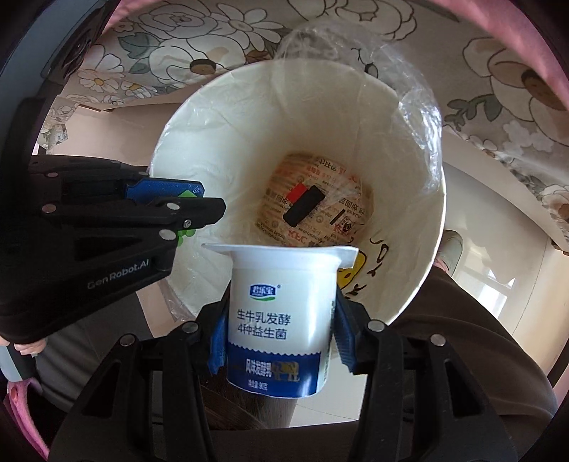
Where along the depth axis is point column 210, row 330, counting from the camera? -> About 0.075 meters from the camera.
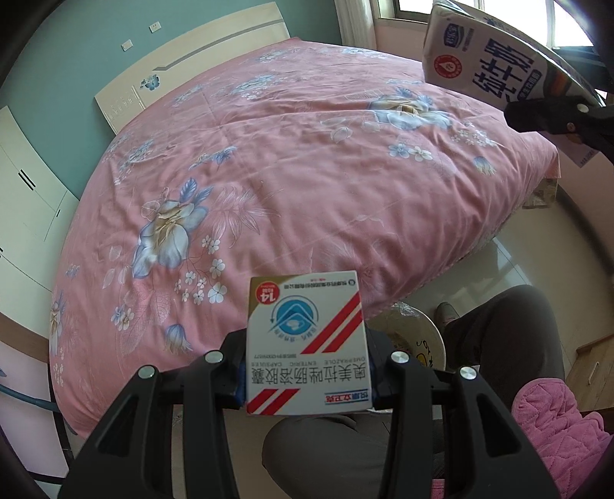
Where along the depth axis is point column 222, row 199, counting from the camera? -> About 0.405 meters from the camera.
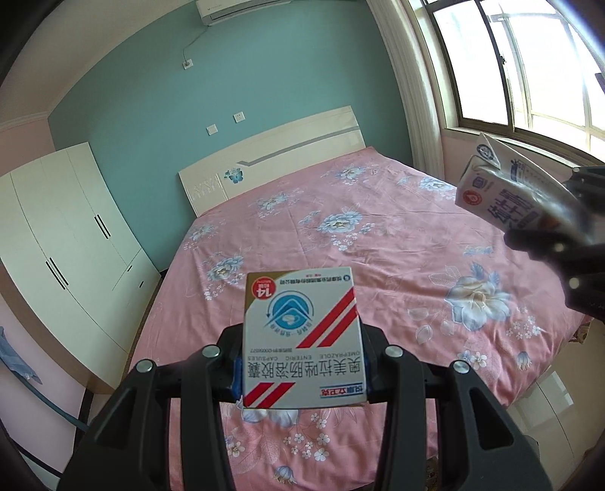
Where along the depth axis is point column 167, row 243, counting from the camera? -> About 2.272 meters from the camera.
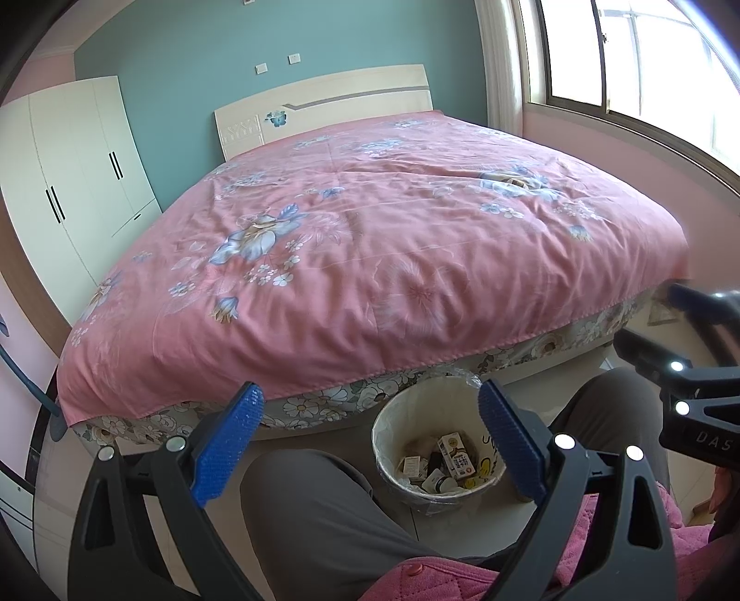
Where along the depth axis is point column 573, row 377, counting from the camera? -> About 0.741 meters from the camera.
